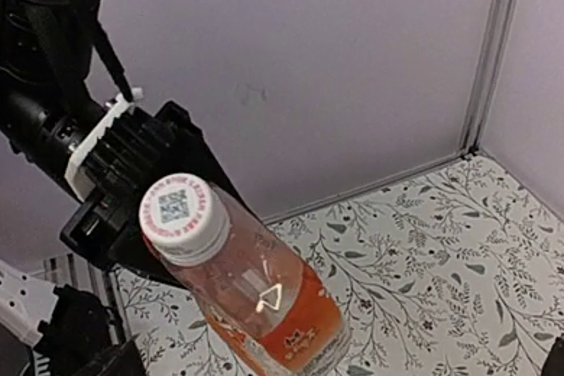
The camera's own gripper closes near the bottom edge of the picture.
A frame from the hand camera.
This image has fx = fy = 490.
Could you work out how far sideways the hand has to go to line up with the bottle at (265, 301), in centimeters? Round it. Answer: The sideways correction needed to align the end effector with the bottle at (265, 301) is 3 cm to the left.
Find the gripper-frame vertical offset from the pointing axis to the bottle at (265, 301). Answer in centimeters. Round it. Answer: In gripper coordinates, the vertical correction needed to align with the bottle at (265, 301) is 6 cm down.
